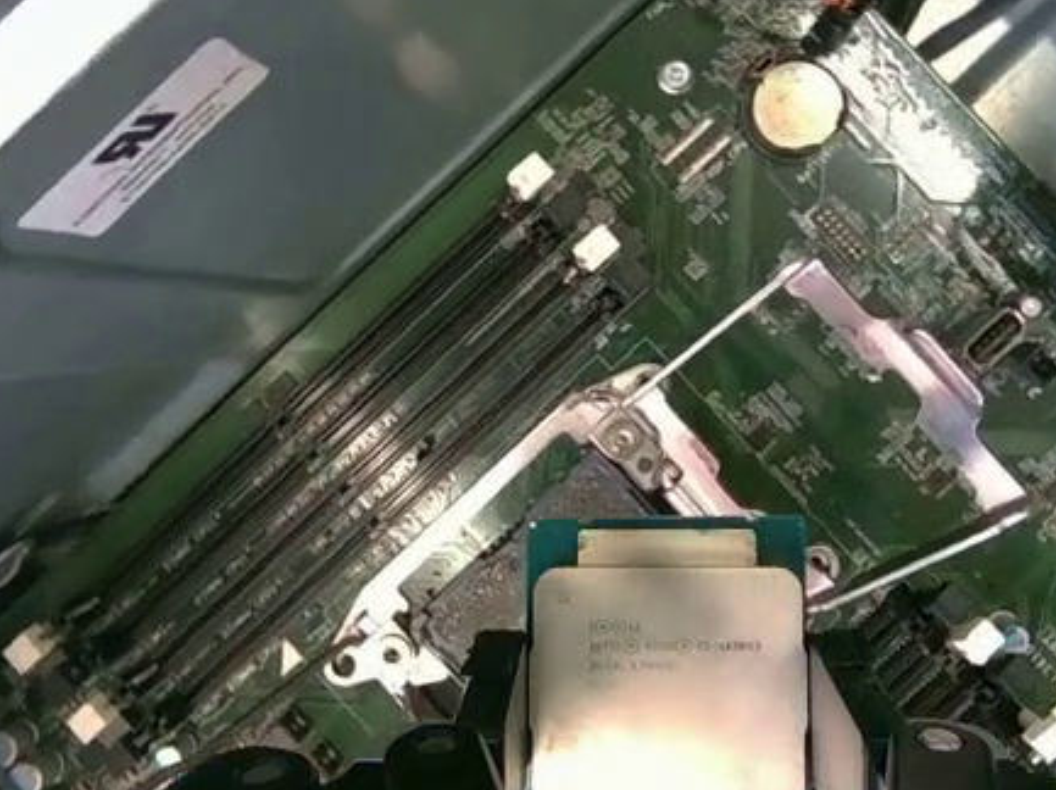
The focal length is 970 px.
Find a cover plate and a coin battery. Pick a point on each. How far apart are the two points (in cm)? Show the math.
Cover plate: pixel (940, 403), depth ≈ 21.6 cm
Coin battery: pixel (793, 108), depth ≈ 21.3 cm
Gap across the image ≈ 7.3 cm
Depth gap = 21.6 − 21.3 = 0.3 cm
Total distance = √(gap across the image² + depth gap²) = √(7.3² + 0.3²) = 7.3 cm
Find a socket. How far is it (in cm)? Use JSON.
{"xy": [586, 493], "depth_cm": 21.4}
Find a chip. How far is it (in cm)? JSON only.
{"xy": [657, 713], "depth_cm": 14.9}
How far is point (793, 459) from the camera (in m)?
0.217
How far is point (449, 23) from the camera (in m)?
0.150
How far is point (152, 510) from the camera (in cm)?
21.9
